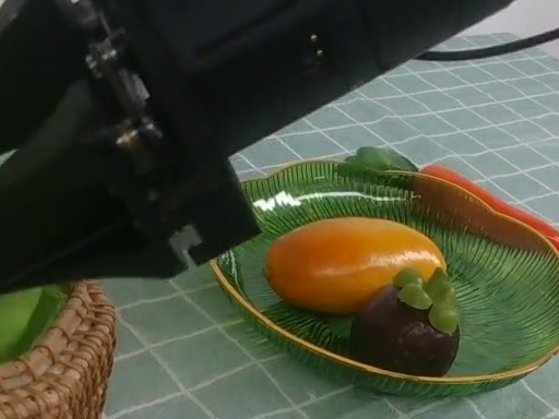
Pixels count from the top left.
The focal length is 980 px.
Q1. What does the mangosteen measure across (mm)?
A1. Just about 61 mm.

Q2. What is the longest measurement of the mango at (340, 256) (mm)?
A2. Best guess, 96 mm.

